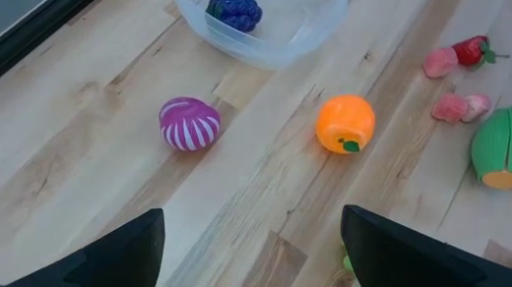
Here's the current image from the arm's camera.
(1) If you rotated the image a full 360 degrees, which side of the ball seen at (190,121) would the red strawberry seen at (474,52) be on, right or left?
Solution: Right.
(2) After rotating the image 360 degrees, does the ball appear to the left of the red strawberry seen at (474,52)?
Solution: Yes.
(3) Measuring in pixels up from the bottom edge of the photo, is the ball at a greater height than the red strawberry seen at (474,52)?
Solution: No.
